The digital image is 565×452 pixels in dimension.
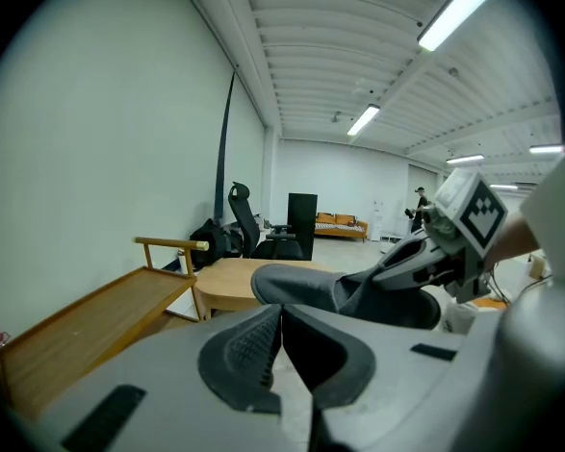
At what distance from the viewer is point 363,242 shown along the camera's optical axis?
3677 millimetres

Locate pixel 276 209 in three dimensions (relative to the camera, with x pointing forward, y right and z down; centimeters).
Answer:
(402.7, -16.1, -47.5)

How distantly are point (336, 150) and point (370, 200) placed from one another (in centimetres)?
177.2

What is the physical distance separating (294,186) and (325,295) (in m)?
4.02

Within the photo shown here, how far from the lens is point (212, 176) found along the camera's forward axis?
1.34m

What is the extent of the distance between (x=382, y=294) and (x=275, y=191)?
12.217 feet

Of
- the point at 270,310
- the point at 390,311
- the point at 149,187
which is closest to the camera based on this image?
the point at 270,310

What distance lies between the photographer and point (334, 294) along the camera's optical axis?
0.604 ft

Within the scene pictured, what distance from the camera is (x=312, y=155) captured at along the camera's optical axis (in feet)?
12.78

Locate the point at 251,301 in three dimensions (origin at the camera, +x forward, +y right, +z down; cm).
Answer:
(72.8, -16.9, 41.8)

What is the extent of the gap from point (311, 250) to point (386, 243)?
2347mm

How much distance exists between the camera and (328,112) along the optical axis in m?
2.60

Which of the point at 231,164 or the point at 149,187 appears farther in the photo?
the point at 231,164

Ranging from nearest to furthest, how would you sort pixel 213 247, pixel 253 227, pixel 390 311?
1. pixel 390 311
2. pixel 213 247
3. pixel 253 227

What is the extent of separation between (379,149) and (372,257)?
3312 millimetres

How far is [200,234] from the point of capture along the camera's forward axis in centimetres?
101.0

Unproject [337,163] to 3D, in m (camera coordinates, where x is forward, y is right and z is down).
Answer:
(3.875, 1.585, -1.800)

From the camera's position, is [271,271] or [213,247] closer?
[271,271]

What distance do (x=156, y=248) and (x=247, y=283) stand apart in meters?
0.62

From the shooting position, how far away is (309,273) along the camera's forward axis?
218 mm

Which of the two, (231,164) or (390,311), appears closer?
(390,311)

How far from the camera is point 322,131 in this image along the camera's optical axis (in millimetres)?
3565

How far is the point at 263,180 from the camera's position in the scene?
3129mm
